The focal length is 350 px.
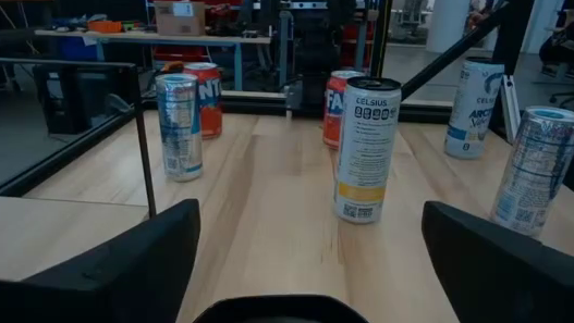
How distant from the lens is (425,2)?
468.8cm

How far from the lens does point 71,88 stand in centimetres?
265.9

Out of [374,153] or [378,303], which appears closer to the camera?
[378,303]

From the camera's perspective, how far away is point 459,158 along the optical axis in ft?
1.898

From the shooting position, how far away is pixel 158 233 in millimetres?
76

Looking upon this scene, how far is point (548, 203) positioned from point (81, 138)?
65.1 cm

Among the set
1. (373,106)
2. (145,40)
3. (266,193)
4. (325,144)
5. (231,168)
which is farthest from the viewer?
(145,40)

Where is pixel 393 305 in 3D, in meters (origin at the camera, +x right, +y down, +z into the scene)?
(0.090, 0.122, 0.298)

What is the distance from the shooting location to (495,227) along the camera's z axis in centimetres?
8.6

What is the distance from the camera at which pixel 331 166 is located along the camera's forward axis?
536 mm

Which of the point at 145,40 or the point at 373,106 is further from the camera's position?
the point at 145,40

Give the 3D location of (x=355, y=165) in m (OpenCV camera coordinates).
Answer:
(0.072, 0.005, 0.372)

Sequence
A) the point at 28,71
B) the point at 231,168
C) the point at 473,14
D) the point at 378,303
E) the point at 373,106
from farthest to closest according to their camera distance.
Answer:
the point at 473,14 → the point at 28,71 → the point at 231,168 → the point at 373,106 → the point at 378,303

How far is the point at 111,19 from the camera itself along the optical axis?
3.790 meters

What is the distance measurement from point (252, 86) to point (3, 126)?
206.9 centimetres

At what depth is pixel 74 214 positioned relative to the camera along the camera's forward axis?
32.2 centimetres

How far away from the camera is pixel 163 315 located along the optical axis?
0.079 metres

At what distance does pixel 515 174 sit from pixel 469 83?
20.2 cm

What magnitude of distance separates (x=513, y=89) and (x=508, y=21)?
5.04 inches

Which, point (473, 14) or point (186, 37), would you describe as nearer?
point (186, 37)

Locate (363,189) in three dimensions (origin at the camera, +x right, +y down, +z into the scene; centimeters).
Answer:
(8.2, 3.0, 38.1)

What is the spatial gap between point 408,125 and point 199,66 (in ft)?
1.402

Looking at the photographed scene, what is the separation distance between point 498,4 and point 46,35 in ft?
10.888
